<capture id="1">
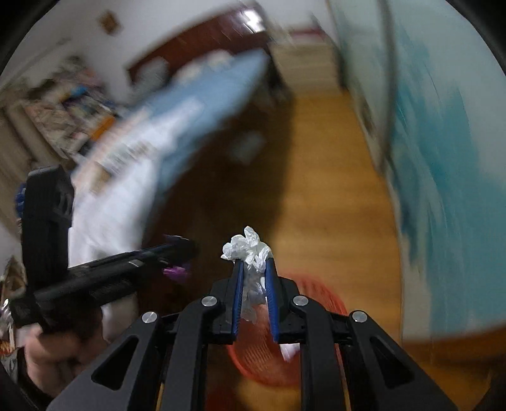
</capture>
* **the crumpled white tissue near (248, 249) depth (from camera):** 14.3 cm
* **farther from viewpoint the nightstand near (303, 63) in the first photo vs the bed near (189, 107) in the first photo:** the nightstand
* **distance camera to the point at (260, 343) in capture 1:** 50.3 cm
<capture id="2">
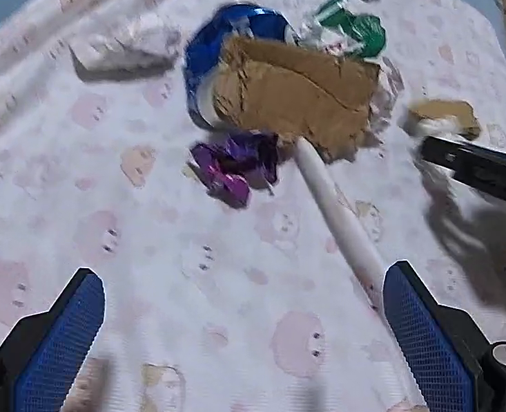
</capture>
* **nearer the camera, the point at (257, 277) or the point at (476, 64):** the point at (257, 277)
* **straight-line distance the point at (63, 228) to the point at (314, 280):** 13.3 cm
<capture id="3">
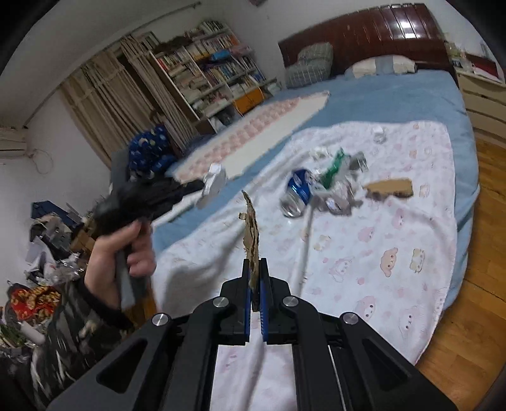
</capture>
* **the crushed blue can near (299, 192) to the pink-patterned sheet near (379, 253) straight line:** 19.4 cm
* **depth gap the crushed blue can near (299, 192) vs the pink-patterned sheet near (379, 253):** 15.5 cm
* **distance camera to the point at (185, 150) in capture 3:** 205.7 cm
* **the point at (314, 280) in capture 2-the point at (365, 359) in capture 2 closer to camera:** the point at (365, 359) in capture 2
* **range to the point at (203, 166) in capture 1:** 58.1 cm
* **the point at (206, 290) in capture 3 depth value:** 29.8 cm
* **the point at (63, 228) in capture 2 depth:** 20.4 cm
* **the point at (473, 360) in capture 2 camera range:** 7.5 cm
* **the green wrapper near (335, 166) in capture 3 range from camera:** 31.8 cm
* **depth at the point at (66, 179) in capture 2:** 22.8 cm
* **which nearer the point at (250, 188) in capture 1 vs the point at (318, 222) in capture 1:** the point at (318, 222) in capture 1
